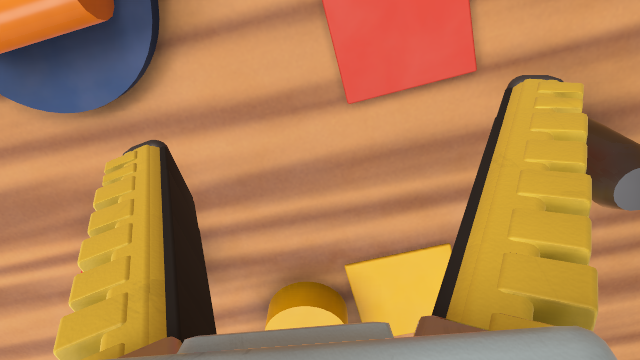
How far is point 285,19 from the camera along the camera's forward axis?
11.94 inches

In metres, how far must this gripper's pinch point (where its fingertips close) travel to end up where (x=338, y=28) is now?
0.189

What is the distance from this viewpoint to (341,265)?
39.8cm

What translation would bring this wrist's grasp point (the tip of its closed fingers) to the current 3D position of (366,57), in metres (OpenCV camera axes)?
(0.030, -0.080, 0.170)

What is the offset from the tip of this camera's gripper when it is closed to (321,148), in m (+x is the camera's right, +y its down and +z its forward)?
(-0.003, -0.015, 0.207)

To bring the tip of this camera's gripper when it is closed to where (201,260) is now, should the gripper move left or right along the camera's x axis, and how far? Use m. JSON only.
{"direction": "left", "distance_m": 0.038}

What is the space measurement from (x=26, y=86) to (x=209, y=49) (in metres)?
0.140

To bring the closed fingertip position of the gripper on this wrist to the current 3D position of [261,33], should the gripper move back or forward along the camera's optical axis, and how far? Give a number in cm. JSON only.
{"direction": "forward", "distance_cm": 16.8}

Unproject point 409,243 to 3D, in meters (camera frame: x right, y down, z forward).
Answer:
(0.083, 0.059, 0.386)

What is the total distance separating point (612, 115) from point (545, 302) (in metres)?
0.341

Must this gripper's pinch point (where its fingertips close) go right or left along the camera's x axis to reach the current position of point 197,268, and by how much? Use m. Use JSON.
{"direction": "left", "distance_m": 0.036}

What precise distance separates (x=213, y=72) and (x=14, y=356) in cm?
40.0

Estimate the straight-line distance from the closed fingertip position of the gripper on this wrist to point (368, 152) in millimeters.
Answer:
211

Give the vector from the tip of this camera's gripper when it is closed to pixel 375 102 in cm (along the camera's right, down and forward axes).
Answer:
(4.0, -5.0, 18.9)

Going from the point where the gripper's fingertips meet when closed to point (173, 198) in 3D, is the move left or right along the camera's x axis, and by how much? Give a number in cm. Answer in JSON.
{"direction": "left", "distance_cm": 4.4}

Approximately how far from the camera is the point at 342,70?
1.032 ft

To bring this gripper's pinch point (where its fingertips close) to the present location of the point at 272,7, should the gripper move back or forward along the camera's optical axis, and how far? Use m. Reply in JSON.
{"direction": "forward", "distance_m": 0.160}

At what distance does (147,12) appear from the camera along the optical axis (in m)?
0.290

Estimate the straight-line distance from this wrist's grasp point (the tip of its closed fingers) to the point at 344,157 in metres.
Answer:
0.211

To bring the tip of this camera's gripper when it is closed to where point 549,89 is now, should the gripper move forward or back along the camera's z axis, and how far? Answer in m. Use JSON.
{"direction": "back", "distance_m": 0.031}
